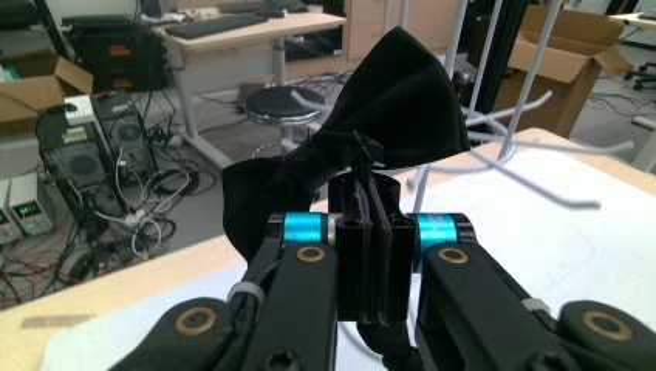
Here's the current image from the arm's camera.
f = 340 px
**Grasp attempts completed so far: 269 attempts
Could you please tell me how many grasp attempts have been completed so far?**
So far, 269 grasp attempts have been completed.

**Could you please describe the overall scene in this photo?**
A black robotic gripper with blue parts is holding a black bow tie above a table with a white surface. A pale metal rack with prongs stands on the table. Behind it is a cluttered room with desks, cardboard boxes, a stool, and electronic equipment with tangled cables on the floor.

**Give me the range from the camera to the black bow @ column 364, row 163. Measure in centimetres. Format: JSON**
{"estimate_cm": 10.1}

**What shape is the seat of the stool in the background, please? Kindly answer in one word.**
Round

